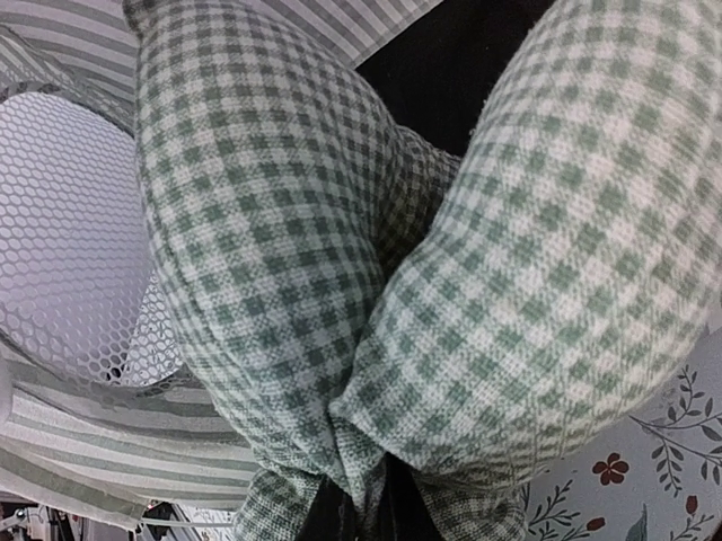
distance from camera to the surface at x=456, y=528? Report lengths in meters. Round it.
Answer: 0.07 meters
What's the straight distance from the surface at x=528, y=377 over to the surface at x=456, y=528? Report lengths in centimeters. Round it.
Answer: 4 centimeters
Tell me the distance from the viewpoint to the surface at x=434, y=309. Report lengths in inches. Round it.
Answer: 3 inches
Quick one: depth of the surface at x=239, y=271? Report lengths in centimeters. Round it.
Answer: 7 centimeters
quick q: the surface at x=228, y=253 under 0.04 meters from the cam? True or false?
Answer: False
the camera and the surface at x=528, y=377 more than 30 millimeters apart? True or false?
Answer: True
